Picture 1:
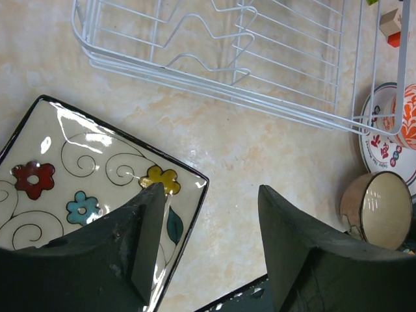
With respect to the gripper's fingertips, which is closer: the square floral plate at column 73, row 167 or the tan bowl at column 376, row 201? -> the square floral plate
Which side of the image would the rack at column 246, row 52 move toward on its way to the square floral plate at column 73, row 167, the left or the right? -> left
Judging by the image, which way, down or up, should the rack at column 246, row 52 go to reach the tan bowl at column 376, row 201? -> down
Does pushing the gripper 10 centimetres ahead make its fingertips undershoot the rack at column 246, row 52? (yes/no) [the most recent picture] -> yes
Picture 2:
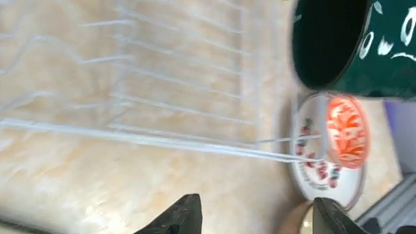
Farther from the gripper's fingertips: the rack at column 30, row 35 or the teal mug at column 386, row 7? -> the rack
